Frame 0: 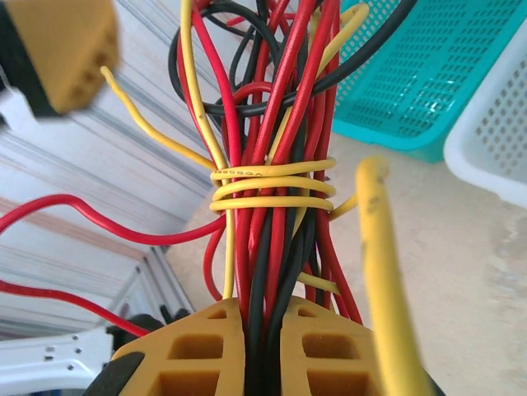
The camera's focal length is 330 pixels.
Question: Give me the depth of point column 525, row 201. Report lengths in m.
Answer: 0.238 metres

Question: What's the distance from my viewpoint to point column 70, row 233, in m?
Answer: 0.646 metres

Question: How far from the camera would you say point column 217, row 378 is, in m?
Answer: 0.056 metres

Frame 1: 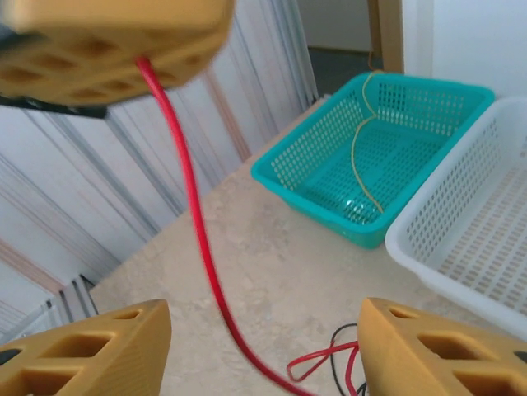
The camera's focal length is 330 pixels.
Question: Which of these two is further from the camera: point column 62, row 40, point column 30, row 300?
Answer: point column 30, row 300

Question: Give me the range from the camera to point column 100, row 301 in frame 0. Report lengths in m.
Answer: 0.743 metres

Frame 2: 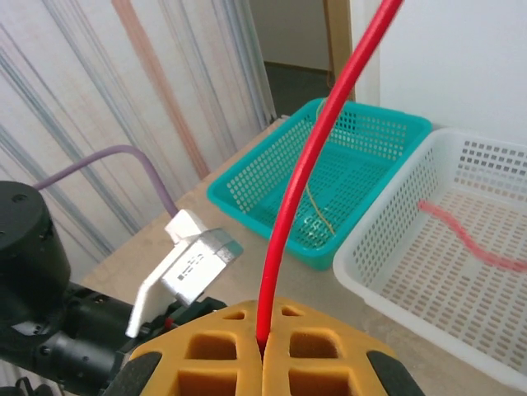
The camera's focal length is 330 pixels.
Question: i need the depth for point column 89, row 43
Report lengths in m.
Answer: 0.578 metres

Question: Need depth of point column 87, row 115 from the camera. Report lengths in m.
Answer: 0.617 metres

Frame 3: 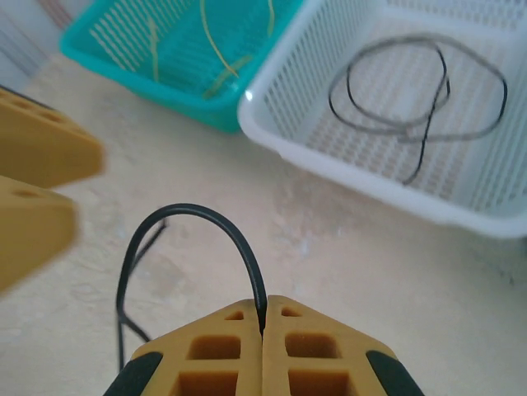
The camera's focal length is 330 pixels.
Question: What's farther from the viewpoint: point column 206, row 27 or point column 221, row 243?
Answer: point column 206, row 27

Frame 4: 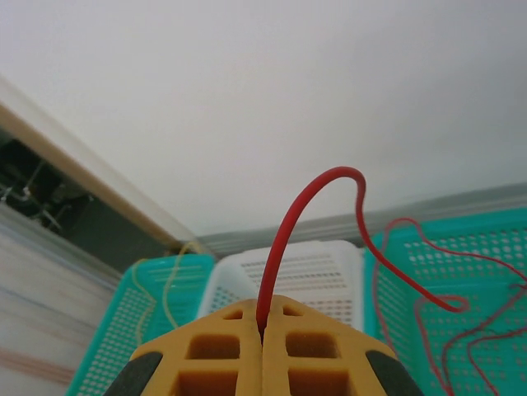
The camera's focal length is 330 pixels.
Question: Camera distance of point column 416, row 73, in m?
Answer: 0.351 metres

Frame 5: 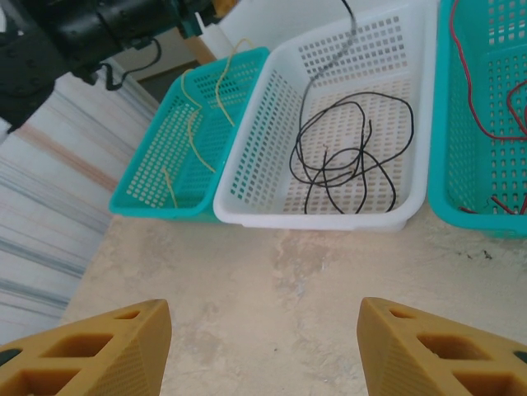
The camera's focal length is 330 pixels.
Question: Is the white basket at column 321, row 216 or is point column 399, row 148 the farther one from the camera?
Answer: point column 399, row 148

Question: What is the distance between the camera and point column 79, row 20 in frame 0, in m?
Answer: 0.152 metres

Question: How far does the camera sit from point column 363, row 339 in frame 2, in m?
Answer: 0.068 metres

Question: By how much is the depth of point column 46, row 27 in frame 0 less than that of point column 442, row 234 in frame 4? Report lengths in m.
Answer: 0.241 metres

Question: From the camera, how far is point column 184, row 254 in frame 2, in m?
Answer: 0.190 metres

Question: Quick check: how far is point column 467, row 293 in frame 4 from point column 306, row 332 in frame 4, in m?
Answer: 0.453 metres

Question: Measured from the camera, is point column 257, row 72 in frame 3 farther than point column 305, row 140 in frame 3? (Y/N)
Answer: N

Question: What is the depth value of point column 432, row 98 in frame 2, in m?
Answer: 0.649 metres

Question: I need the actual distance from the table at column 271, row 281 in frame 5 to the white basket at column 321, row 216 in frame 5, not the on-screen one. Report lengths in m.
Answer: 0.161 metres

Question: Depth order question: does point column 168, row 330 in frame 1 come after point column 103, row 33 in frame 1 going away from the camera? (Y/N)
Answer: Y

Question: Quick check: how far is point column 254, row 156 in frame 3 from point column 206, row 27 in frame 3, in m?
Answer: 0.241 metres

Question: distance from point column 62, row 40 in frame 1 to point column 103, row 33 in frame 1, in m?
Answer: 0.008 metres

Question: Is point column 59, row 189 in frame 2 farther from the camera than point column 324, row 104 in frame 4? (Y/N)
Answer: Y

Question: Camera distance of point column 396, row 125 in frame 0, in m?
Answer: 0.460 metres

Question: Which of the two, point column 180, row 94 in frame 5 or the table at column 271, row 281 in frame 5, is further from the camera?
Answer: point column 180, row 94 in frame 5

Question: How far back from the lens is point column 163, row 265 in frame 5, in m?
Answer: 0.596 metres

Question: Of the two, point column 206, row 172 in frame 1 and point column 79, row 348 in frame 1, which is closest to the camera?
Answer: point column 79, row 348 in frame 1

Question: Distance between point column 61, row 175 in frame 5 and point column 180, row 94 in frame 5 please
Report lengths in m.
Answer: 0.338 metres

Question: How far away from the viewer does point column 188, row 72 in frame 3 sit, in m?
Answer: 0.480 metres

